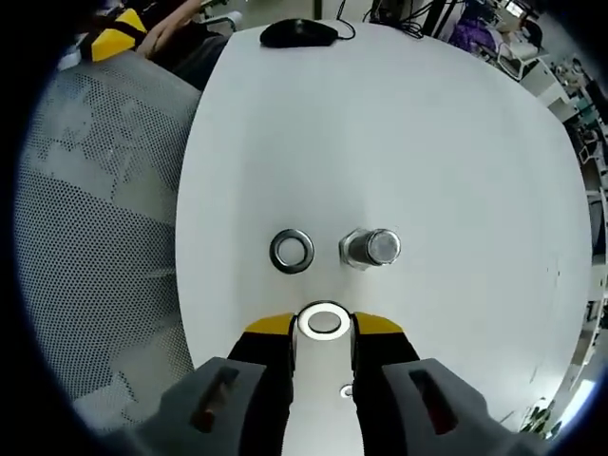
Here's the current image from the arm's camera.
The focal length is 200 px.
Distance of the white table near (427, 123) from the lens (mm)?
about 179 mm
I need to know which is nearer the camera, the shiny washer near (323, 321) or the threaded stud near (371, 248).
the threaded stud
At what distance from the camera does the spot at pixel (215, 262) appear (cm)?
about 16 cm
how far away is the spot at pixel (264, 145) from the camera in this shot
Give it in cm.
about 17 cm
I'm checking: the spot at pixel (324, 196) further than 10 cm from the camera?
yes
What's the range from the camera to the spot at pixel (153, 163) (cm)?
about 16 cm
